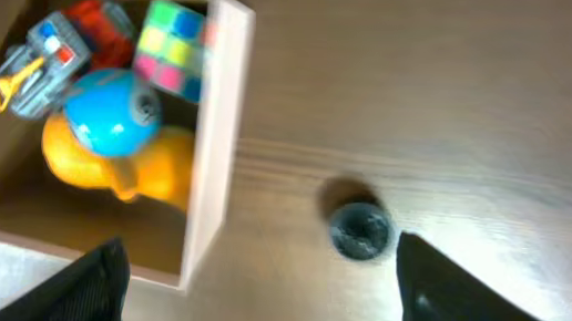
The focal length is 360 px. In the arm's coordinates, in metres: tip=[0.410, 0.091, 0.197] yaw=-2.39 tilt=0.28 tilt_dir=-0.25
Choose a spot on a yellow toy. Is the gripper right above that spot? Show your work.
Yellow toy: pixel (151, 174)
Going straight down, the gripper lands at: (294, 118)
Error right in the picture ≈ -0.096 m
Error up in the picture ≈ -0.031 m
Picture right, in the arm's axes = (cos(yaw), sin(yaw)) = (cos(-2.39), sin(-2.39)) = (-0.731, -0.683)
Picture up, in the arm's axes = (-sin(yaw), cos(yaw)) = (0.683, -0.731)
Move = error right × picture right + error up × picture up = -0.096 × (-0.731, -0.683) + (-0.031) × (0.683, -0.731) = (0.049, 0.088) m
Target = tip + move = (0.410, 0.091) + (0.049, 0.088) = (0.459, 0.179) m
Length of the move = √(0.049² + 0.088²) = 0.101 m
Lined up (within 0.02 m)? 0.101 ≥ 0.02, so no
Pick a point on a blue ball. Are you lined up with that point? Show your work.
Blue ball: pixel (112, 109)
Going straight down, the gripper lands at: (294, 118)
Error right in the picture ≈ -0.112 m
Error up in the picture ≈ 0.018 m
Picture right, in the arm's axes = (cos(yaw), sin(yaw)) = (cos(-2.39), sin(-2.39)) = (-0.731, -0.683)
Picture up, in the arm's axes = (-sin(yaw), cos(yaw)) = (0.683, -0.731)
Move = error right × picture right + error up × picture up = -0.112 × (-0.731, -0.683) + 0.018 × (0.683, -0.731) = (0.094, 0.063) m
Target = tip + move = (0.410, 0.091) + (0.094, 0.063) = (0.504, 0.154) m
Length of the move = √(0.094² + 0.063²) = 0.113 m
Lined up (within 0.02 m)? 0.113 ≥ 0.02, so no
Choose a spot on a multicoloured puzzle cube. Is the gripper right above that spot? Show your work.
Multicoloured puzzle cube: pixel (169, 59)
Going straight down, the gripper lands at: (294, 118)
Error right in the picture ≈ -0.084 m
Error up in the picture ≈ 0.050 m
Picture right, in the arm's axes = (cos(yaw), sin(yaw)) = (cos(-2.39), sin(-2.39)) = (-0.731, -0.683)
Picture up, in the arm's axes = (-sin(yaw), cos(yaw)) = (0.683, -0.731)
Move = error right × picture right + error up × picture up = -0.084 × (-0.731, -0.683) + 0.050 × (0.683, -0.731) = (0.096, 0.021) m
Target = tip + move = (0.410, 0.091) + (0.096, 0.021) = (0.506, 0.112) m
Length of the move = √(0.096² + 0.021²) = 0.098 m
Lined up (within 0.02 m)? 0.098 ≥ 0.02, so no
